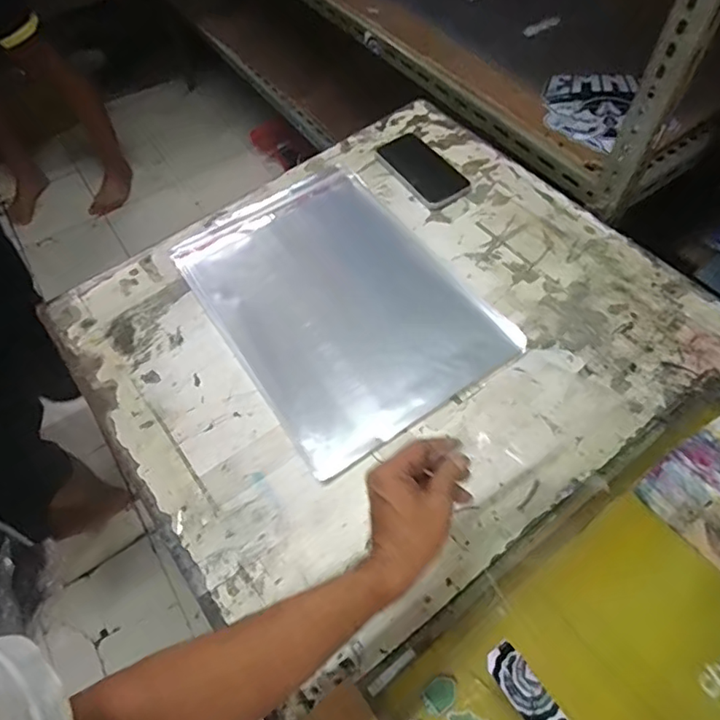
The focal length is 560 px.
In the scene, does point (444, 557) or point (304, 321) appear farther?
point (304, 321)

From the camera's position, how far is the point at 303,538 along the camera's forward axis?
1.961 feet

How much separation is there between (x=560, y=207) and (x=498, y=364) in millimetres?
285

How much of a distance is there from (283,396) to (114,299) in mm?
294

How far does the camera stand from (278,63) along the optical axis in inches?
61.83

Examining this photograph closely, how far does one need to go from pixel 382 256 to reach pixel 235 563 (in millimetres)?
444

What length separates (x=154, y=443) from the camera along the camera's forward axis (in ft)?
2.19

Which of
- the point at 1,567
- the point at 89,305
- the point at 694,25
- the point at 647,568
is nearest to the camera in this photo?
the point at 694,25

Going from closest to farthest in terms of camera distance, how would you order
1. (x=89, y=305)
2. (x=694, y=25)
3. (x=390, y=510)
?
(x=390, y=510), (x=694, y=25), (x=89, y=305)

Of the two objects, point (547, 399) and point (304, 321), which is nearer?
point (547, 399)

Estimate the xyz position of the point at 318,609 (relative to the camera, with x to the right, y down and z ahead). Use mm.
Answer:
(-32, 189, 427)

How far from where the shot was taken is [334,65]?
1.58 m

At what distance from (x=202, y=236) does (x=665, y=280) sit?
639mm

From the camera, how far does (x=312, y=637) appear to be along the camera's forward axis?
42.1 centimetres

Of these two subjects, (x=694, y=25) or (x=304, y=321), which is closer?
(x=694, y=25)

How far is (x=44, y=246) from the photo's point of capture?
1887 millimetres

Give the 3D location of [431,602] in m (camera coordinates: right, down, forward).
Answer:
(0.070, 0.238, 0.552)

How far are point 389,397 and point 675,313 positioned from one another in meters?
0.38

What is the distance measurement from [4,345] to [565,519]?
116.2cm

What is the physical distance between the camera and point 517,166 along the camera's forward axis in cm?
87.1

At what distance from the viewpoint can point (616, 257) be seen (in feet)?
2.50

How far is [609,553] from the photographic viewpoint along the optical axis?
0.67 metres

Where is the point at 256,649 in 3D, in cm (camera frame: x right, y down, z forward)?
(-7.5, 20.8, 40.4)
